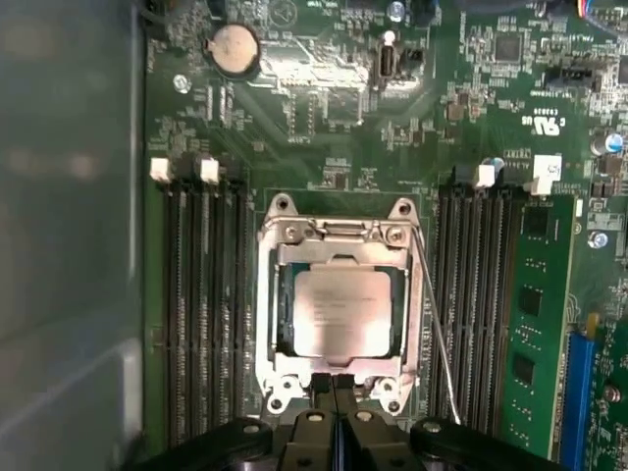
Operator: Please tell me the depth of the green memory card near [540, 333] as seen from the camera. Use m. Number only.
Robot: 0.159
Operator: Tell me how far into the scene the coin battery near [234, 49] sits, measured from the camera. Use m. Number only.
Robot: 0.167
Operator: How far is the cpu cover near [339, 252] from me, looking through this camera in m? Number only.
Robot: 0.172
Operator: Estimate the real-world distance between the green memory card near [540, 333] and pixel [22, 273]. Use m. Number only.
Robot: 0.184
Operator: What is the true 3D distance from the coin battery near [234, 49] to the cpu cover near [339, 252] in m? Number only.
Robot: 0.099
